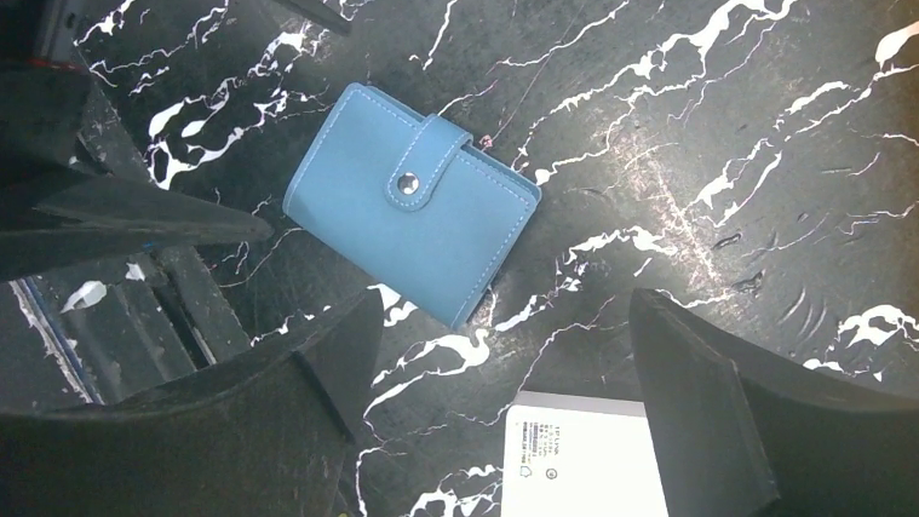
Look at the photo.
The estimated depth of the blue card holder from the camera is 0.234 meters.
To fit around the blue card holder, the fingers should spread 0.104 meters.
